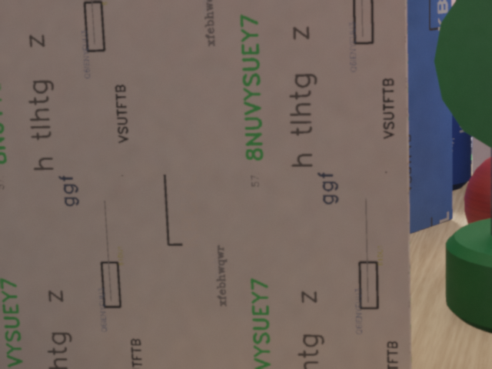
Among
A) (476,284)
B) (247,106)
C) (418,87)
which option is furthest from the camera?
(418,87)

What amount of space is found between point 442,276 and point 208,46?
0.250 m

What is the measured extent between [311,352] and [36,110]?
0.128 m

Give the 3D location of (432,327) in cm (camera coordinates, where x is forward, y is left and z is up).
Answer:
(52.0, -8.3, -6.3)

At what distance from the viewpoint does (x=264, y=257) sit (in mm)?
408

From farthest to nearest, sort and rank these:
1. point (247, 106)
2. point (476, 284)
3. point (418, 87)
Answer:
point (418, 87) > point (476, 284) > point (247, 106)

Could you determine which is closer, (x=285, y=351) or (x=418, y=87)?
(x=285, y=351)

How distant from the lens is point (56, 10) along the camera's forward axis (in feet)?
1.316

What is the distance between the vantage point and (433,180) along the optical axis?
699 millimetres

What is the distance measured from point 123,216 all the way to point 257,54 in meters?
0.074

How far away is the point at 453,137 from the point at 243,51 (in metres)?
0.420

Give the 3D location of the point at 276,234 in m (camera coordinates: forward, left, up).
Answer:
(0.406, -0.010, -0.017)

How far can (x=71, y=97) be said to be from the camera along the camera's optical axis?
406 millimetres

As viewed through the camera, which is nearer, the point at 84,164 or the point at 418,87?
the point at 84,164

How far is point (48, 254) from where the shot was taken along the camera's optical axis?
1.375 feet

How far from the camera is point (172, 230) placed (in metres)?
0.411

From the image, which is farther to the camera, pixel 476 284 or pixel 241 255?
pixel 476 284

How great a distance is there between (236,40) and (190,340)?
0.355 ft

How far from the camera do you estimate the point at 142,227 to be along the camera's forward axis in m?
0.412

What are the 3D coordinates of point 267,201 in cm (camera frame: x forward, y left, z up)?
(40.4, -0.8, -0.6)

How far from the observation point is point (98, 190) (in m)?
0.412

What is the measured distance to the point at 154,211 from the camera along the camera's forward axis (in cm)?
41.0
